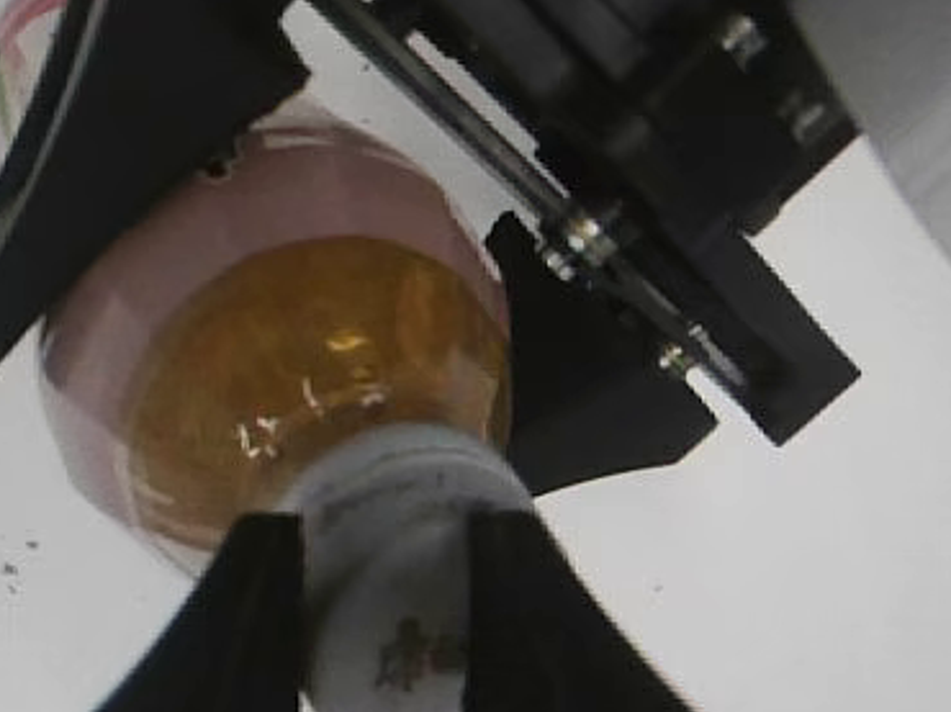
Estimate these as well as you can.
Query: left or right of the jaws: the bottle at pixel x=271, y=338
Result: left
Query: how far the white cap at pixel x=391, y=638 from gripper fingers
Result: around 1.0 centimeters
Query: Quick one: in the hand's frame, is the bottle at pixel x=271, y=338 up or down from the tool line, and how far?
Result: up 2.1 centimeters
